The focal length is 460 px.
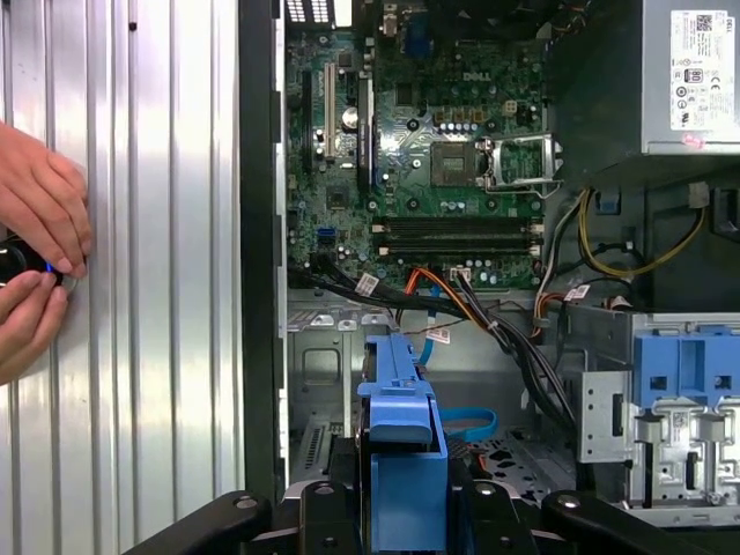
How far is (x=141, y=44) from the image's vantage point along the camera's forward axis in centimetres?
44.6

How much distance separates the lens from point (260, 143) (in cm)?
27.7

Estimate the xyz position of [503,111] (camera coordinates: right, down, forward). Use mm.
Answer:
(128, -164, 432)

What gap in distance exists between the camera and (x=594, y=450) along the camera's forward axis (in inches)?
11.88

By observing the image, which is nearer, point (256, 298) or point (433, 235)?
point (256, 298)

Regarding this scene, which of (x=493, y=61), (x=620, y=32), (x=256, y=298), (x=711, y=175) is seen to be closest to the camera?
(x=256, y=298)

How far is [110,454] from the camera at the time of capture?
1.495ft

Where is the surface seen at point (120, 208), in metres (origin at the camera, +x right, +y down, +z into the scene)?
(-0.244, -0.075, 0.450)

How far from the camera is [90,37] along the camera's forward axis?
1.457 ft

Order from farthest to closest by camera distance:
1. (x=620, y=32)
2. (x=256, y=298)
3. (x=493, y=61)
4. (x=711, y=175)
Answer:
(x=493, y=61) > (x=711, y=175) > (x=620, y=32) > (x=256, y=298)

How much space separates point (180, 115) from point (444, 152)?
0.261 m

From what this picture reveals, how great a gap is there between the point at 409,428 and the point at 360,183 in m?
0.279

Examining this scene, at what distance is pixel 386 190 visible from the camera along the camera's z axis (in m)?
0.438

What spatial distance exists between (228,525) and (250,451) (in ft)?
0.644

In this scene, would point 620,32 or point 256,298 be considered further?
point 620,32

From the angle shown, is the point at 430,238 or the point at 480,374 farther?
the point at 480,374

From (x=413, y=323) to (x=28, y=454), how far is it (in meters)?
0.407

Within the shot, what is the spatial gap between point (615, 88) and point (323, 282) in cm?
26.5

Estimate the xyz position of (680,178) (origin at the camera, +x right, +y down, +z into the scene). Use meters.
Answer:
(0.261, -0.088, 0.378)

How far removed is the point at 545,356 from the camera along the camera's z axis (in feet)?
1.227

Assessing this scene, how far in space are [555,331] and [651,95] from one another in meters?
0.205

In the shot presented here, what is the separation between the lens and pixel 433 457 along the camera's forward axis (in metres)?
0.122

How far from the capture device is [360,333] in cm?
45.3
